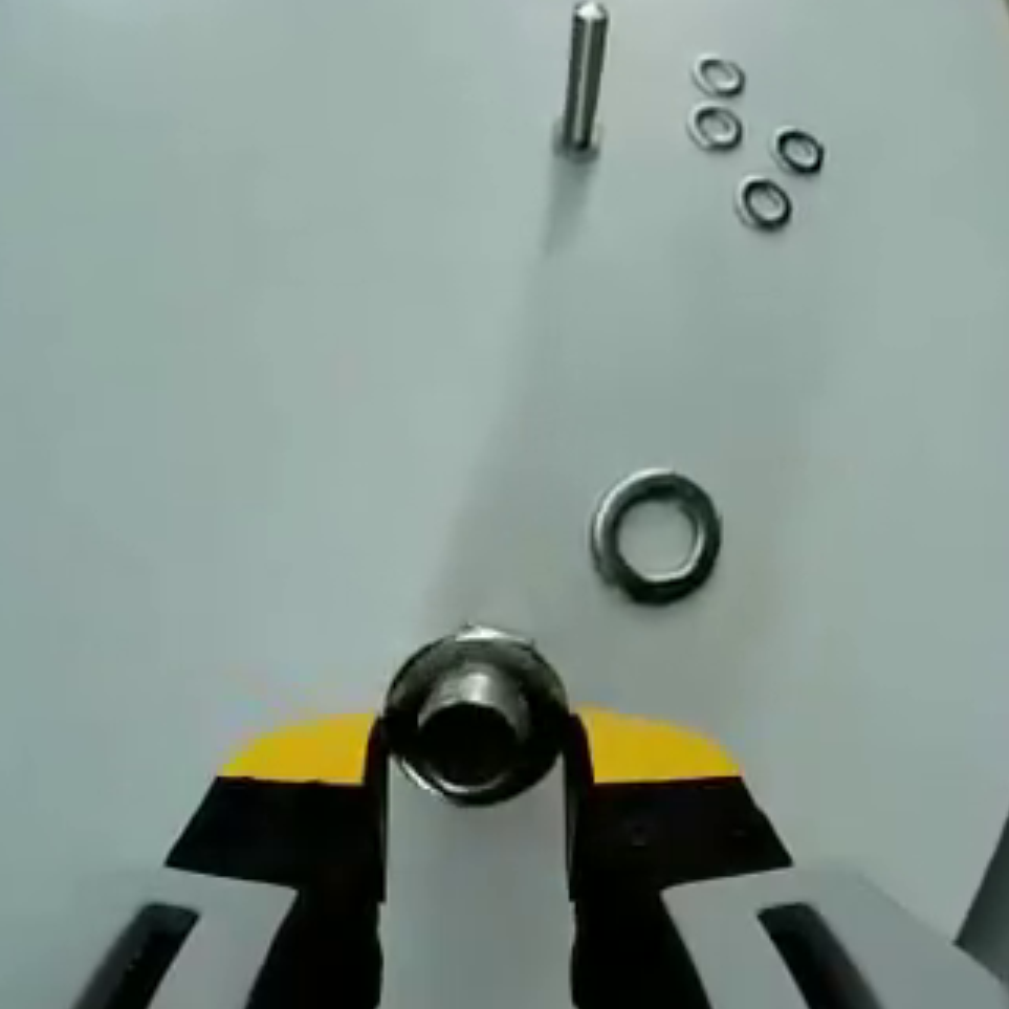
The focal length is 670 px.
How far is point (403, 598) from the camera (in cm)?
17.3
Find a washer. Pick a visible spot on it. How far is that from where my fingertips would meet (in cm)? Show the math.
Where the fingertips would meet: pixel (454, 680), depth: about 12.4 cm
Washer: pixel (645, 488), depth: about 17.4 cm
Ahead = object depth - fingertip depth = 17.4 - 12.4 = 5.0 cm
Right of the fingertips: about 5.0 cm
Down from the fingertips: about -3.3 cm
Straight-line distance = sqrt(ahead^2 + right^2 + down^2) = sqrt(5.0^2 + 5.0^2 + (-3.3)^2) = 7.8 cm
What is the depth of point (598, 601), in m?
0.17
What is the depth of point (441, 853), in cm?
15.6
